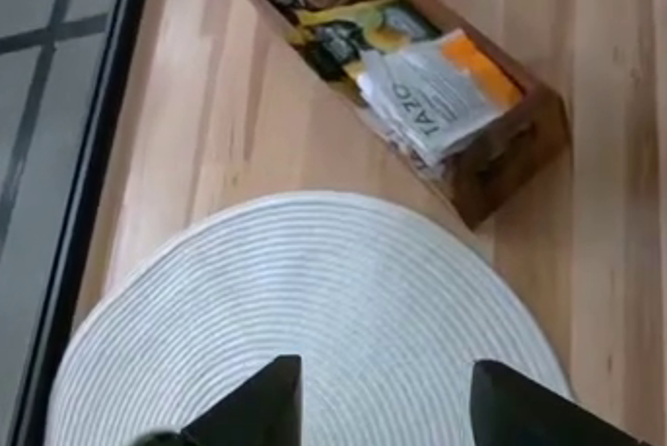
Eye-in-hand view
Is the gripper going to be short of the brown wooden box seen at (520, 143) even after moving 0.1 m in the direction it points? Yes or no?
yes

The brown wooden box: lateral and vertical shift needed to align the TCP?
0.085 m right, then 0.010 m up

